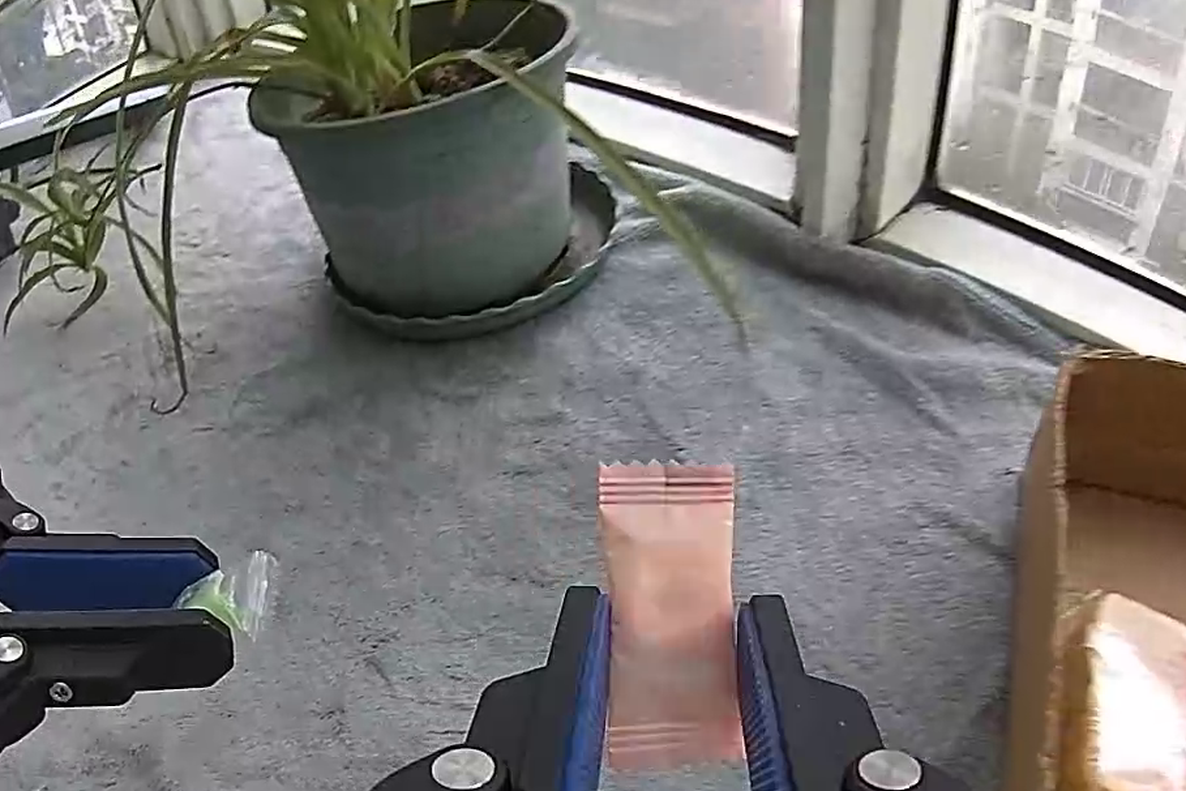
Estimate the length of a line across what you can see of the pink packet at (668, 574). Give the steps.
True span ~ 4.8 cm
Endpoints: (665, 464), (675, 765)
Span in pixels = sqrt((675 - 665)**2 + (765 - 464)**2) = 301 px
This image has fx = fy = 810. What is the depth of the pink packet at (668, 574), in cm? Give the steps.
Depth = focal length * true span / span in pixels = 810 * 4.8 / 301 = 12.9 cm
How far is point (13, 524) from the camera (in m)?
0.146
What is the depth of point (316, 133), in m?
0.277
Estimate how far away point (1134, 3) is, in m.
0.260
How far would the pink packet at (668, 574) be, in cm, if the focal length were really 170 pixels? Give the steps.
Depth = focal length * true span / span in pixels = 170 * 4.8 / 301 = 2.7 cm
